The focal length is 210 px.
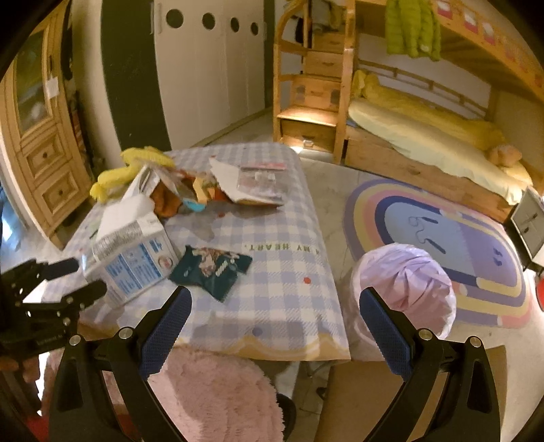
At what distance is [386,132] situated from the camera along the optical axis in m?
1.00

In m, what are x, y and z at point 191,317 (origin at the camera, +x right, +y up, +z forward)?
(-0.083, -0.086, 0.184)

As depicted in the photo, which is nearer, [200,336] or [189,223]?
[200,336]

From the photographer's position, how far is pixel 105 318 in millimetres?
168

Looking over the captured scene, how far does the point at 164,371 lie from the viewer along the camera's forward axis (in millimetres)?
145

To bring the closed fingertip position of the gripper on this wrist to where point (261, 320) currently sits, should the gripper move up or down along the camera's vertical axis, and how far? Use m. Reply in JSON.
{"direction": "down", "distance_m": 0.047}

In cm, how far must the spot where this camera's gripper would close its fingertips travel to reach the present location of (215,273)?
9.7

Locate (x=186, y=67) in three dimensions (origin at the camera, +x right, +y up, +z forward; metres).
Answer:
(-0.621, 1.156, 1.033)

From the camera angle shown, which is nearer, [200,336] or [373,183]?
[200,336]

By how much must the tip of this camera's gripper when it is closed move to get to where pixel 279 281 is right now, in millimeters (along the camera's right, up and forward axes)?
(4, -16, 90)

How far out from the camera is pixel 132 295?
0.19m

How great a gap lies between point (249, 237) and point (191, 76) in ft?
5.02

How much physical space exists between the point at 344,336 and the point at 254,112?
244.5 centimetres

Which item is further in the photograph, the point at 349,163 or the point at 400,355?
the point at 349,163

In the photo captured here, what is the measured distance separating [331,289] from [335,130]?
1344mm

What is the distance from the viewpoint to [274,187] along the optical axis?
0.33m

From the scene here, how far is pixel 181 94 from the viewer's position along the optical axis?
1.13 m

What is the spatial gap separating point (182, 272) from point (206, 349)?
3.47 inches

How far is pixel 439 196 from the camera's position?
1.10 metres

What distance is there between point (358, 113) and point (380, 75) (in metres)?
1.50

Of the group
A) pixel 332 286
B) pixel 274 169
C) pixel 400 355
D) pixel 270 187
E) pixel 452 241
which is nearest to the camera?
pixel 400 355

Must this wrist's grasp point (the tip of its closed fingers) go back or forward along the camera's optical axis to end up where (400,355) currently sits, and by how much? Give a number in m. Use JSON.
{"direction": "back", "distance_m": 0.068}

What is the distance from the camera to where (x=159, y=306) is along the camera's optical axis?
0.619ft

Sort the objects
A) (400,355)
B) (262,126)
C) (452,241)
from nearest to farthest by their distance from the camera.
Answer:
(400,355) < (452,241) < (262,126)

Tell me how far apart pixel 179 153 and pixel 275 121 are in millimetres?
1021

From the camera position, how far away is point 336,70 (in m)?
1.39

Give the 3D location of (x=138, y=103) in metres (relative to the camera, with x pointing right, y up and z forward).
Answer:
(-0.799, 0.747, 0.854)
